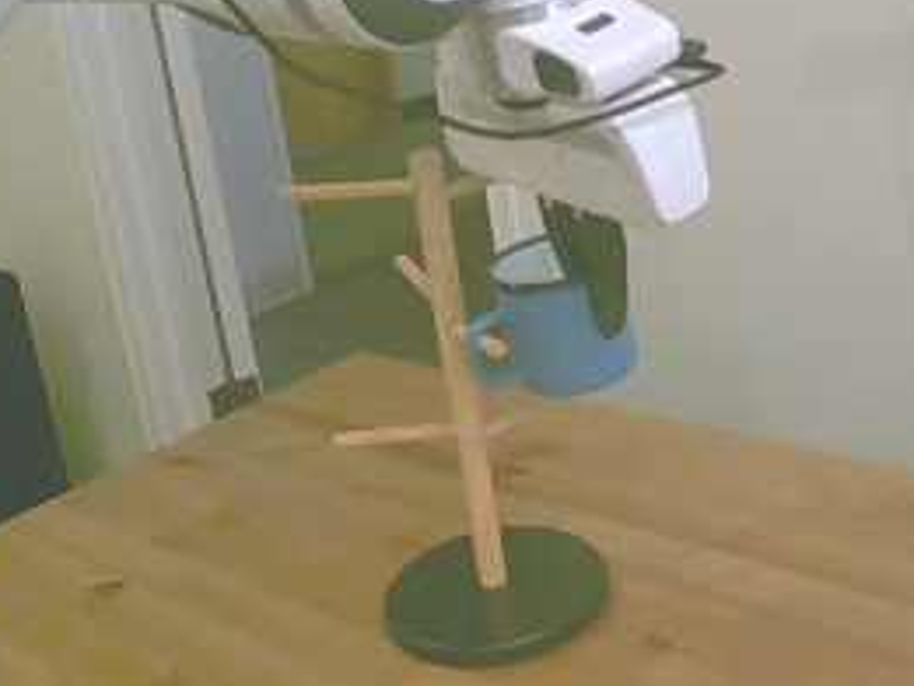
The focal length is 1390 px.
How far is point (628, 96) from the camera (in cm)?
70.1
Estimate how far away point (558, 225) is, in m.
0.81
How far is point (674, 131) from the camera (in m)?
0.71
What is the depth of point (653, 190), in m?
0.71
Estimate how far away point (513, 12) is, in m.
0.71
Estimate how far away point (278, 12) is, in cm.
67.8
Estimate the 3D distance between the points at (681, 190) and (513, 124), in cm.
12.6
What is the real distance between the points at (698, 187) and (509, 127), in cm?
12.9
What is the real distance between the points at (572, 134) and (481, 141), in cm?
9.3
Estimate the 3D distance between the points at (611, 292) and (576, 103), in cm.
15.1
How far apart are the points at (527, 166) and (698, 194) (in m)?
0.12
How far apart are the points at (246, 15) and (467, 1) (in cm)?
12.5
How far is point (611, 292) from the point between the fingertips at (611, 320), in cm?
2.7
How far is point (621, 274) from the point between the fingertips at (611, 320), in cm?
3.5
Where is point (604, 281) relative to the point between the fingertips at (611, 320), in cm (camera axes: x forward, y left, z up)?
-2.8, 0.5, 2.5
